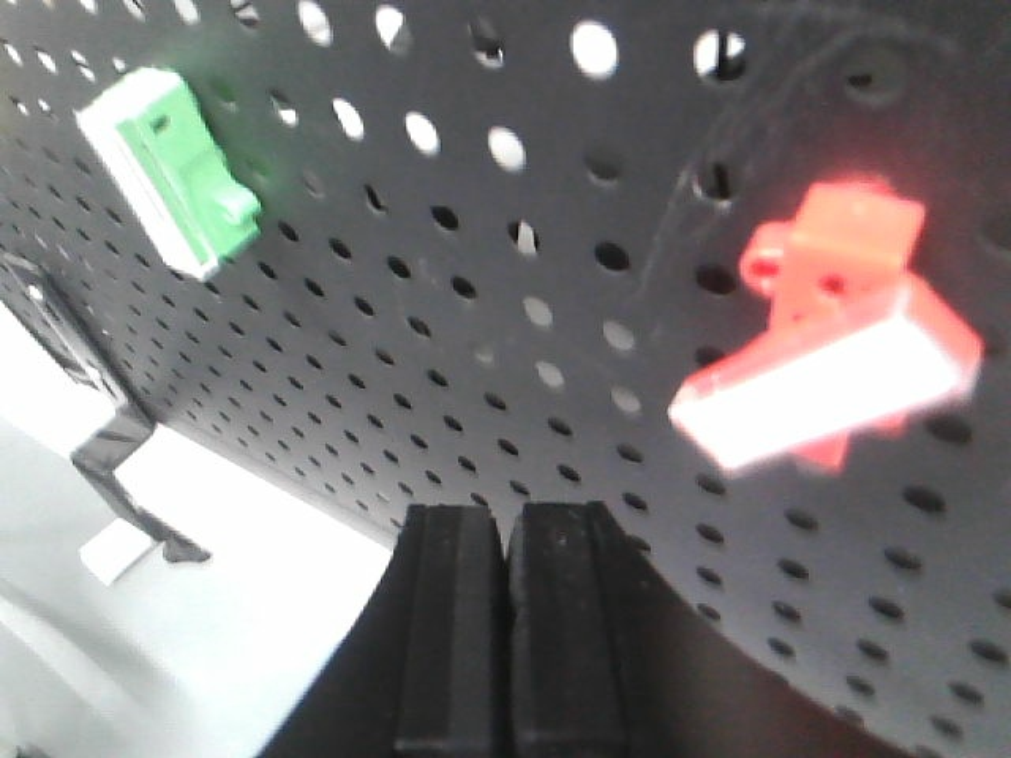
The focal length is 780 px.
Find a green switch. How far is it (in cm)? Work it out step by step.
Location: (174, 166)
Edge pixels: (126, 201), (217, 144)
Span in the image = √((217 − 126)² + (201 − 144)²) = 107 px
True span ≈ 2.3 cm
Distance = focal length × true span ÷ span in the image = 780 × 2.3 ÷ 107 = 16.8 cm
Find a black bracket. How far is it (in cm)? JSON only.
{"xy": [111, 438], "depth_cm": 37.6}
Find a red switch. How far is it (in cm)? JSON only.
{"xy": [834, 356], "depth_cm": 9.7}
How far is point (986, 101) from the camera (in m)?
0.084
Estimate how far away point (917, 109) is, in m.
0.088
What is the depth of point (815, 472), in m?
0.141
